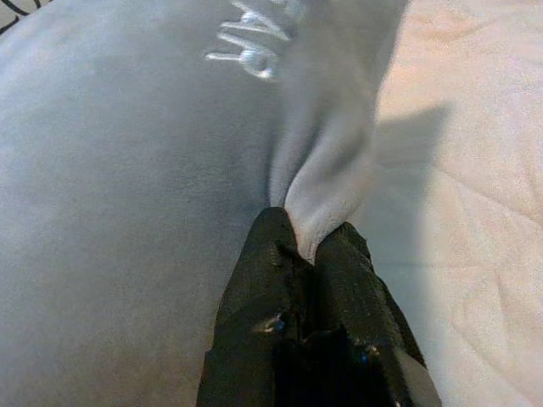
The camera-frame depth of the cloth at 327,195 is 3.6 in.
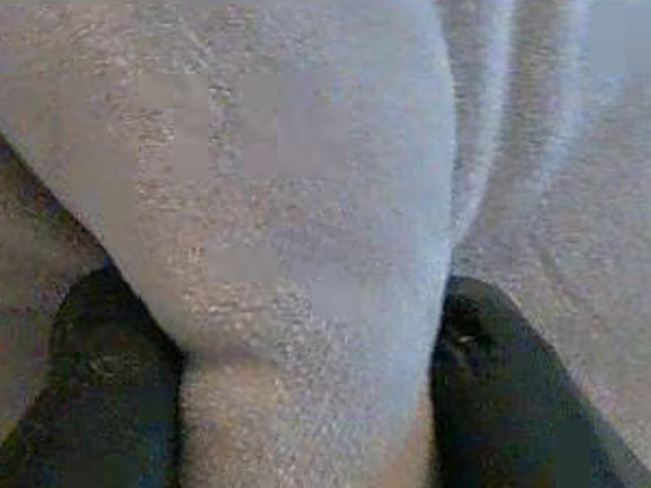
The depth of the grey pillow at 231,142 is 2.8 in.
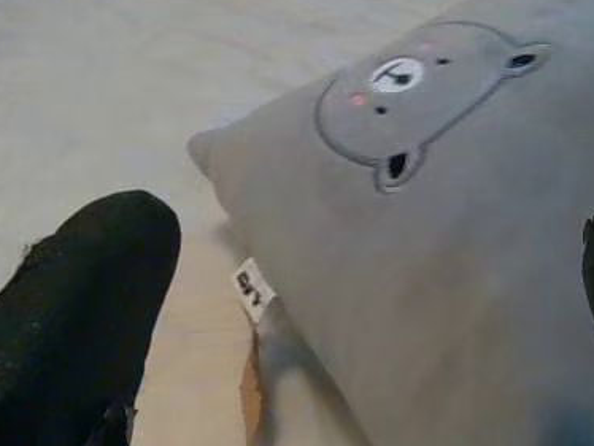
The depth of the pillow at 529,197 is 7.0 in.
